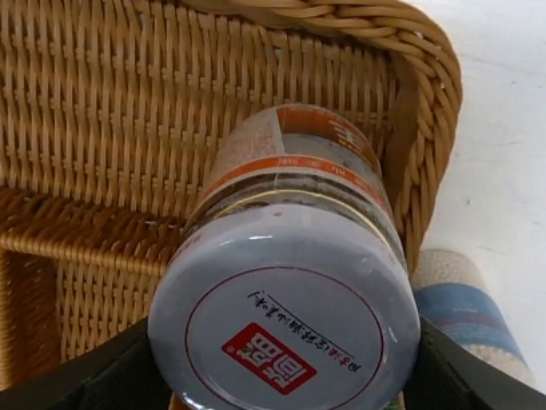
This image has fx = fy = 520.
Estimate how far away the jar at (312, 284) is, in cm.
12.1
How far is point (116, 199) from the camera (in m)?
0.277
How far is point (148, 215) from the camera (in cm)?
27.7
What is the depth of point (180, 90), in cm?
24.9
